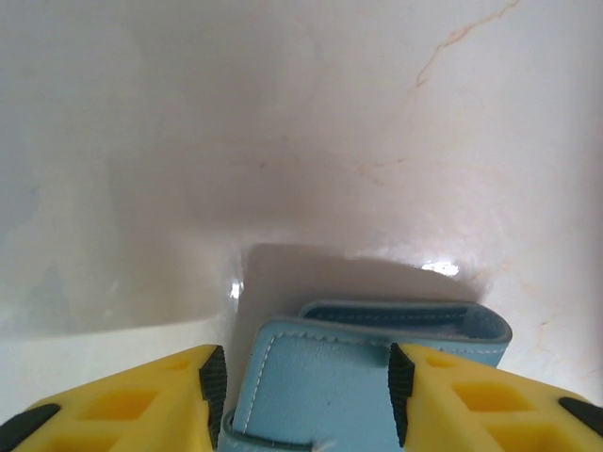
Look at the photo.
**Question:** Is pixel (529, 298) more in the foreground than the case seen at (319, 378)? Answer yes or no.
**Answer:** No.

